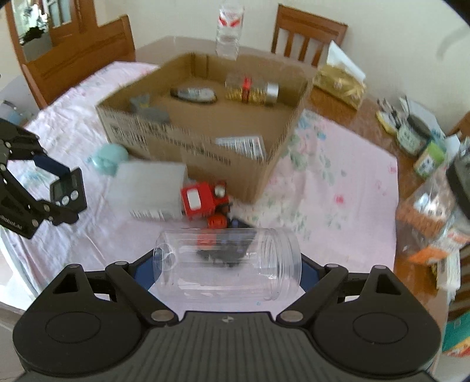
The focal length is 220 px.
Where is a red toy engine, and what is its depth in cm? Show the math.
Pixel: (204, 199)
Edges: (183, 206), (229, 204)
Apparent size = √((229 - 183)² + (206 - 204)²) = 46 px
True size ≈ 4.6 cm
Distance = focal length × true size / apparent size = 220 × 4.6 / 46 = 22.0 cm
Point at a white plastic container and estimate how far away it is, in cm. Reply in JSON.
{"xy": [201, 266], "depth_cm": 11.4}
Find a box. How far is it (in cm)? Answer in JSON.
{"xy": [186, 141], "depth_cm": 21.8}
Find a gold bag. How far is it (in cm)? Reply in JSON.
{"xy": [330, 78], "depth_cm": 41.6}
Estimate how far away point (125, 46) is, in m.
0.538
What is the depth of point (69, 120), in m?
0.335
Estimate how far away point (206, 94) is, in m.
0.348
